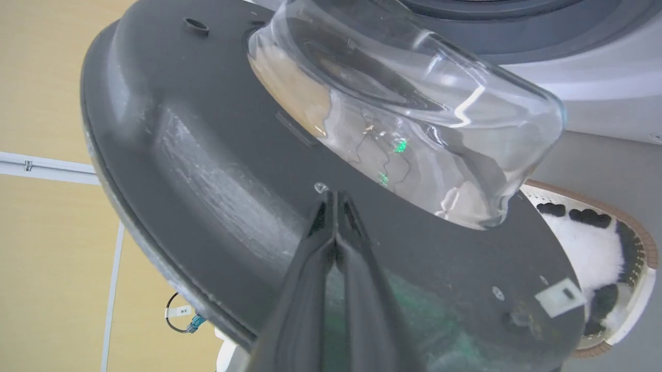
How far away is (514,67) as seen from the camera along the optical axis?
1.063 feet

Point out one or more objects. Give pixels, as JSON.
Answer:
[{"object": "clear glass bowl", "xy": [414, 103]}]

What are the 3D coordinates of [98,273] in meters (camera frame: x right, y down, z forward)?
(-0.895, 0.354, 0.948)

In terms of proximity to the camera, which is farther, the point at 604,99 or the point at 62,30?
the point at 62,30

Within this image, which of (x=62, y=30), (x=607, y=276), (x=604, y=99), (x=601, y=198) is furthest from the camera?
(x=62, y=30)

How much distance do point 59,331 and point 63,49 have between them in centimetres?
101.9

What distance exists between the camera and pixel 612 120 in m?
0.35

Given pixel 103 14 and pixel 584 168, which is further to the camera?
pixel 103 14

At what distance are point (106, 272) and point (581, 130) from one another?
1.49 m

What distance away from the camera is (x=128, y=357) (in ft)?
3.36

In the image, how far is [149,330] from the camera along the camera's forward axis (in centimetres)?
100.6

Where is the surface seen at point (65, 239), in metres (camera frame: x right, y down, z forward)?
(-0.952, 0.208, 0.873)

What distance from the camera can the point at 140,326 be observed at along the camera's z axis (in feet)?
3.36

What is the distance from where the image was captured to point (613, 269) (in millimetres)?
352

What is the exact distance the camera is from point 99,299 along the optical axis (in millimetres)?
963

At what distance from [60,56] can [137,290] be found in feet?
2.86

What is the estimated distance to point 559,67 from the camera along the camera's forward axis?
289mm

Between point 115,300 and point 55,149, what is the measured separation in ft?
2.02
